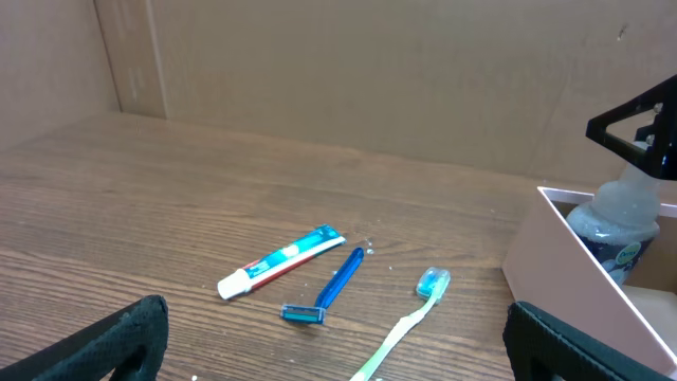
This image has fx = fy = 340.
1. whats the distance to the bottle from the gripper fingers
(in centimetres) Return JSON.
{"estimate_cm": 29.1}
2. whats the distance to the toothpaste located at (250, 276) from the gripper fingers
(in centimetres) Return JSON.
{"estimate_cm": 22.4}
